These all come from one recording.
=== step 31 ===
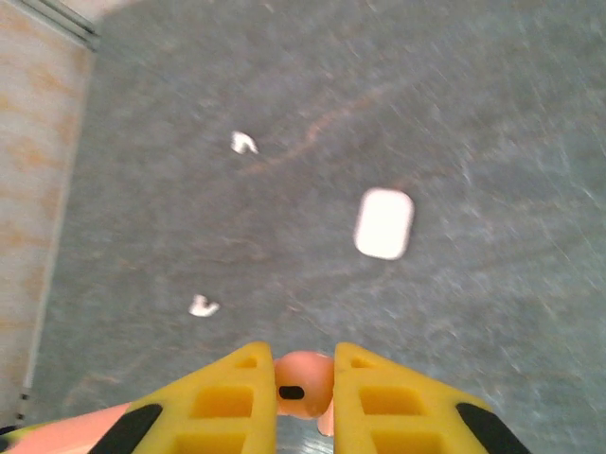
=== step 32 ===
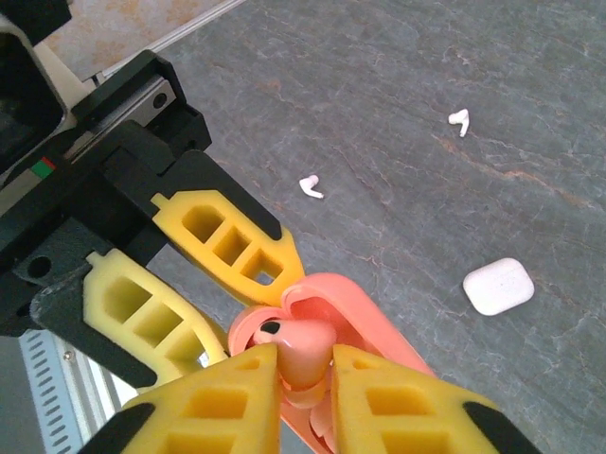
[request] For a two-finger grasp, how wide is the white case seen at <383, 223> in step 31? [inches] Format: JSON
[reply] {"estimate_in": 1.8}
